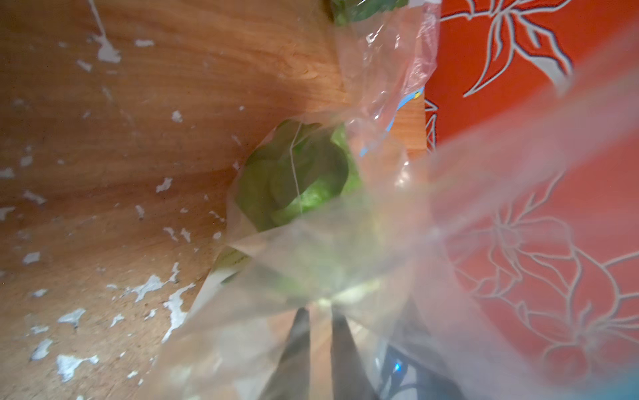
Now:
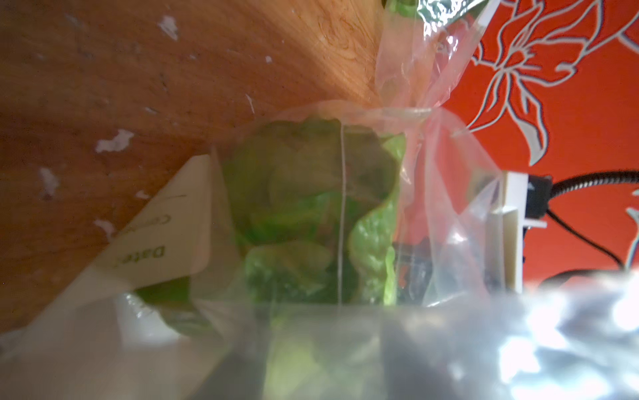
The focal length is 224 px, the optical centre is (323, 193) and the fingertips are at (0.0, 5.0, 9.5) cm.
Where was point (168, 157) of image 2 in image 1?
[192, 186]
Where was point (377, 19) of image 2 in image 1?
[330, 37]
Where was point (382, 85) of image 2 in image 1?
[352, 85]
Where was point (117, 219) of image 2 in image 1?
[174, 225]
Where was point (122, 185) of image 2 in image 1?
[172, 207]
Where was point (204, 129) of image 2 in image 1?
[210, 165]
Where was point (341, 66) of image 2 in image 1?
[306, 86]
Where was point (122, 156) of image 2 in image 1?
[169, 191]
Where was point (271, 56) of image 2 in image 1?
[243, 105]
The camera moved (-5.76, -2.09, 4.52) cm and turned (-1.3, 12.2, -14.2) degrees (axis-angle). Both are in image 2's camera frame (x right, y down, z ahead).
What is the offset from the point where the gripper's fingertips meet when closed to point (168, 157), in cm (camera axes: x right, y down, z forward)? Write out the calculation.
Same point in image 1: (192, 186)
Lens distortion: small
Without the rotation = (192, 186) rotated by (1.3, -12.2, 14.2) degrees = (125, 135)
Shift in x = 125 - 168 = -43 px
Pixels from centre = 125 - 323 = -198 px
Depth = (focal length * move right - pixels from centre * move ahead) / shift = (224 * (-5.76) - (-198) * 4.52) / (-43) = (-1290.24 - (-894.96)) / (-43) = -395.28 / (-43) = 9.2 cm
Right of the camera = (x - centre x) * depth / focal length = (168 - 323) * 9.2 / 224 = -6.4 cm
Down from the camera = (y - centre y) * depth / focal length = (157 - 193) * 9.2 / 224 = -1.5 cm
Offset = (right, down, depth) - fingertips = (-6.4, -1.5, 9.2) - (0.0, 5.0, 9.5) = (-6.4, -6.5, -0.3) cm
Between the fingers? no
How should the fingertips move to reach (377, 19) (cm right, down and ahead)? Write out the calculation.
Same point in image 1: (330, 37)
Lens distortion: small
Without the rotation = (330, 37) rotated by (1.3, -12.2, 14.2) degrees = (322, 30)
Shift in x = 322 - 377 = -55 px
Pixels from centre = 322 - 323 = -1 px
Depth = (focal length * move right - pixels from centre * move ahead) / shift = (224 * (-5.76) - (-1) * 4.52) / (-55) = (-1290.24 - (-4.52)) / (-55) = -1285.72 / (-55) = 23.4 cm
Right of the camera: about 5.7 cm
Down from the camera: about -17.0 cm
Offset = (right, down, depth) - fingertips = (5.7, -17.0, 23.4) - (0.0, 5.0, 9.5) = (5.7, -22.0, 13.9) cm
Between the fingers? no
